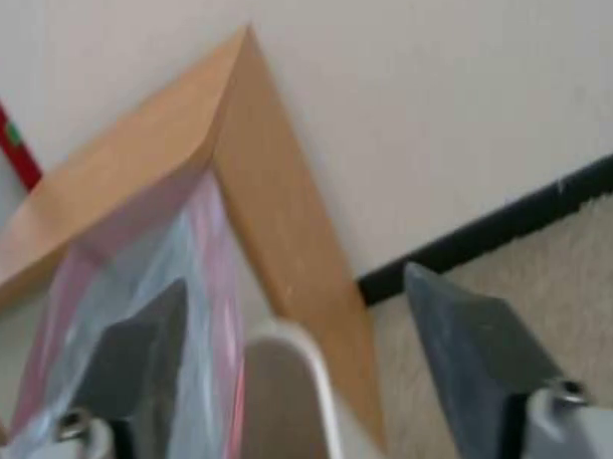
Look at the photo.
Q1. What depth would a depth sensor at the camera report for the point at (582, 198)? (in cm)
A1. In this image, the depth of the point at (582, 198) is roughly 83.0 centimeters.

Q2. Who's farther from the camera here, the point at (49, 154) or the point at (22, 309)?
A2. For the point at (49, 154) versus the point at (22, 309), the deeper object is the point at (49, 154).

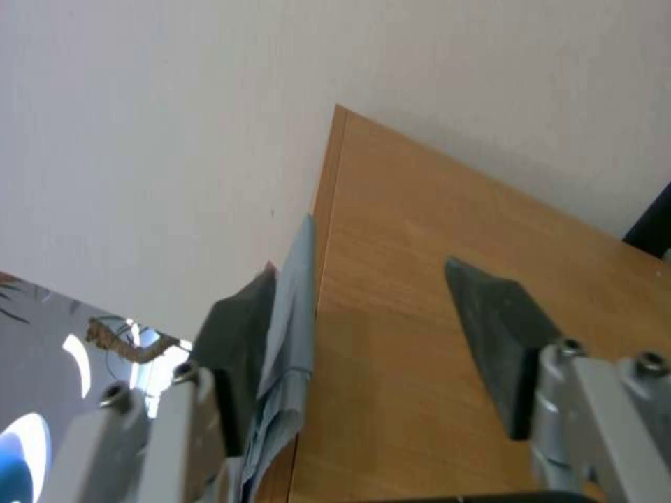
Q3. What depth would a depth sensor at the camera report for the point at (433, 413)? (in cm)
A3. In this image, the depth of the point at (433, 413) is roughly 18.5 centimeters.

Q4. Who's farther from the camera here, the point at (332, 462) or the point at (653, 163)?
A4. For the point at (332, 462) versus the point at (653, 163), the deeper object is the point at (653, 163).

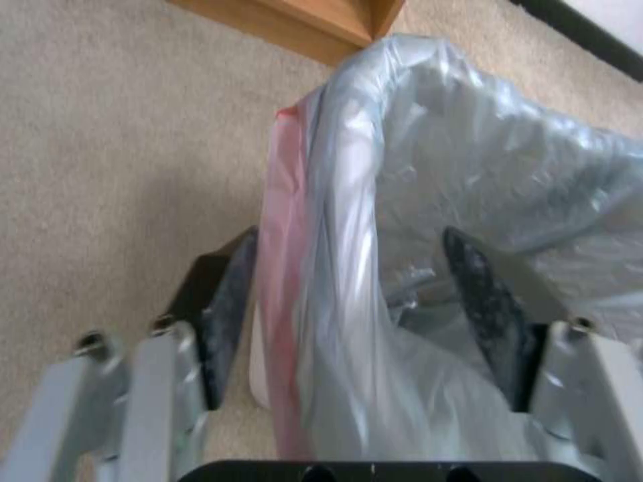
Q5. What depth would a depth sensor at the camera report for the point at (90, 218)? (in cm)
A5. In this image, the depth of the point at (90, 218) is roughly 31.8 centimeters.

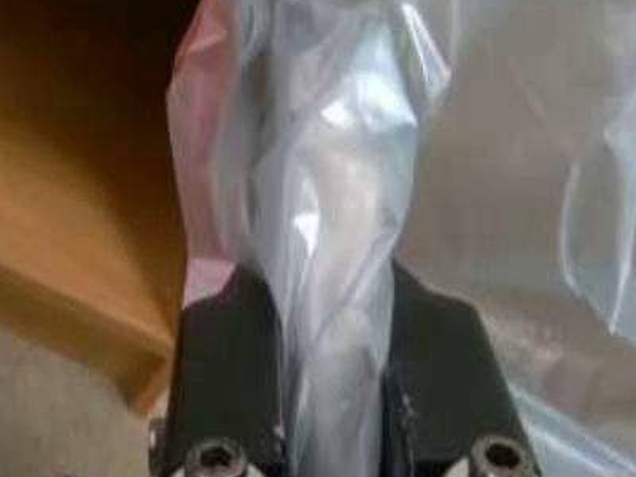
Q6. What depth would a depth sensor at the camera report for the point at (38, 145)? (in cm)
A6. In this image, the depth of the point at (38, 145) is roughly 49.2 centimeters.

